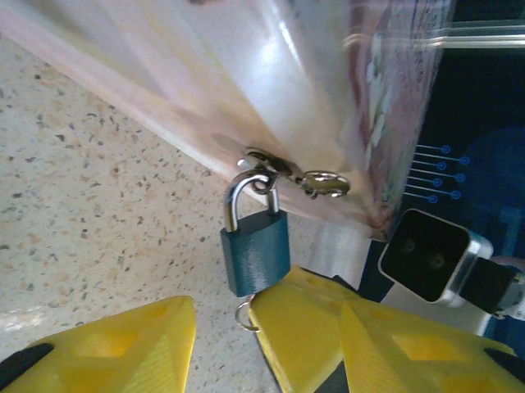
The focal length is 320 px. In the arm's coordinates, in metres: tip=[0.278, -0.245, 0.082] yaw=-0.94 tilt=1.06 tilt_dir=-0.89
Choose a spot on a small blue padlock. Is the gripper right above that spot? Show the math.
Small blue padlock: at (256, 251)
Spot straight below the gripper: (111, 246)
Offset right in the image ≈ 0.014 m
Offset up in the image ≈ 0.009 m
Image right, in the arm's axes = (cos(yaw), sin(yaw)) = (cos(-0.94), sin(-0.94)) = (0.590, -0.808)
Image up, in the arm's axes = (-sin(yaw), cos(yaw)) = (0.808, 0.590)
Move = offset right × image right + offset up × image up = 0.014 × (0.590, -0.808) + 0.009 × (0.808, 0.590) = (0.016, -0.006) m
Goal = tip + move = (0.278, -0.245) + (0.016, -0.006) = (0.294, -0.251) m
Length of the move = √(0.016² + (-0.006)²) = 0.017 m
Lined up (within 0.02 m)? 0.017 < 0.02, so yes
